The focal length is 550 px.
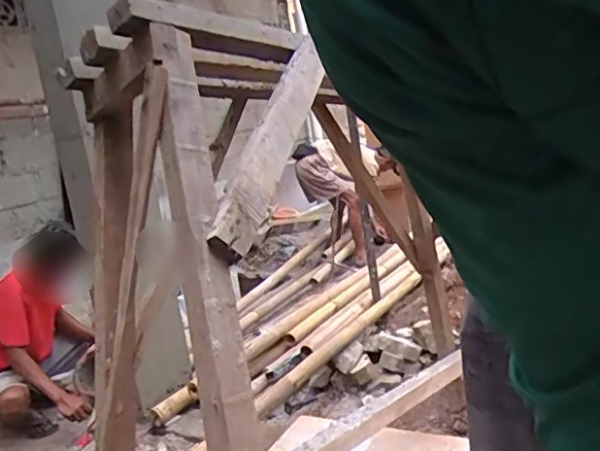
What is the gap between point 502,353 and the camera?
0.512 m

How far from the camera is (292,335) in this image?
9.078ft

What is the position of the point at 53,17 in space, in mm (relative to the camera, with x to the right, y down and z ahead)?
(-776, -653, 1742)

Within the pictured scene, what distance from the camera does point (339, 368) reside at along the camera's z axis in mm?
2466

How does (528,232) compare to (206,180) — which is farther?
(206,180)

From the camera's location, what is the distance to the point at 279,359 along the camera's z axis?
8.624ft

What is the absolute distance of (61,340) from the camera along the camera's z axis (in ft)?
8.799

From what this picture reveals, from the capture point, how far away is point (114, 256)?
103.3 cm

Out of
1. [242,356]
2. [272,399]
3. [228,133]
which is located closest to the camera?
[242,356]

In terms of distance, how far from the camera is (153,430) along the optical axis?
2.284 m

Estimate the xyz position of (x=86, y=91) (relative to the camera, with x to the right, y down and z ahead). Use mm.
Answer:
(-394, -247, 1022)

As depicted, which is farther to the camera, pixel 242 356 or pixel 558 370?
pixel 242 356

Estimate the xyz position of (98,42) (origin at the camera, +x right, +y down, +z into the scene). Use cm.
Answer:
(-32.4, -29.5, 89.0)

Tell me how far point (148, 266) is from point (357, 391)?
145.0cm

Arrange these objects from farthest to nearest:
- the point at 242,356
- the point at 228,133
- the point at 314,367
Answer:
the point at 314,367, the point at 228,133, the point at 242,356

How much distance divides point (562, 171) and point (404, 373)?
7.299 ft

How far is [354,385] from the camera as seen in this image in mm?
2386

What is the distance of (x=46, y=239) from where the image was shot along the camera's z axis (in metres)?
2.340

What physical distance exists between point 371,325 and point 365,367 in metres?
0.288

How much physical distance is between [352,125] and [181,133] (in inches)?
70.16

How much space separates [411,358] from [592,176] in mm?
2260

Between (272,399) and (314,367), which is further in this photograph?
(314,367)

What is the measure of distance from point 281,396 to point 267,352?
504 mm
